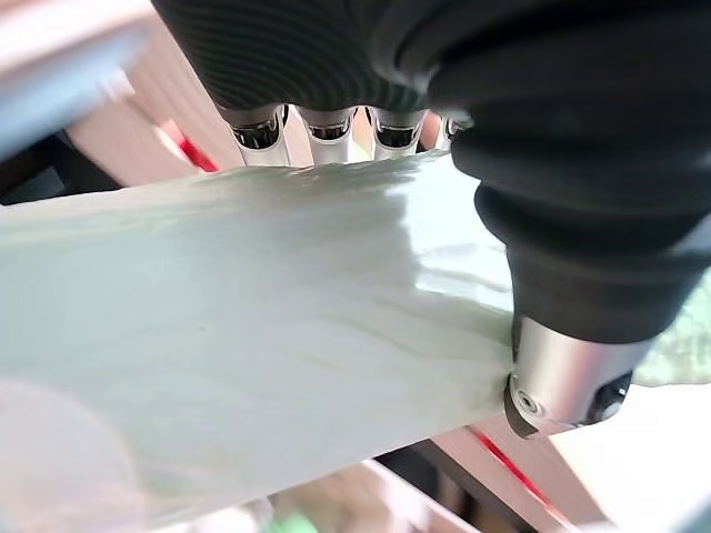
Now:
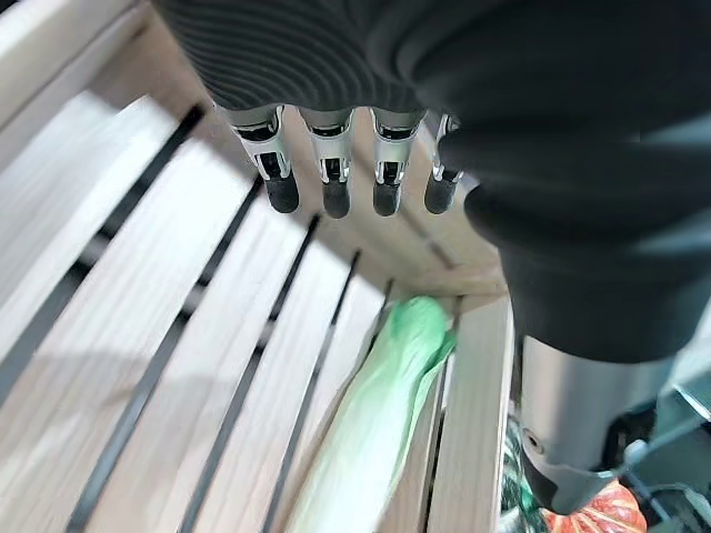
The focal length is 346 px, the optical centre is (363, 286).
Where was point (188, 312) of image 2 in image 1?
out of view
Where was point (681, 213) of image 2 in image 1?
on the gripper
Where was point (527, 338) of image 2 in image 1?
on the gripper
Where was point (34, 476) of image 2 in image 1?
out of view
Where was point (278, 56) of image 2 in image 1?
on the gripper
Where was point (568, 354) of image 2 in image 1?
on the gripper
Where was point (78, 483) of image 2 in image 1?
out of view
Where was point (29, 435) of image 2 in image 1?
out of view
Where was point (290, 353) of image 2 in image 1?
out of view
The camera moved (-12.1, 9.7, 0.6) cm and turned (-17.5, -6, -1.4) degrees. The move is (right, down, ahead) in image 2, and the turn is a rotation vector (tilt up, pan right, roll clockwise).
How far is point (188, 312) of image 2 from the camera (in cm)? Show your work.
In image 1: out of view, so can't triangulate
Estimated depth ≈ 29.7 cm
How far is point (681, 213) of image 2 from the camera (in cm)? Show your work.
In image 1: it moves with the camera, so can't triangulate
Estimated depth ≈ 5.3 cm
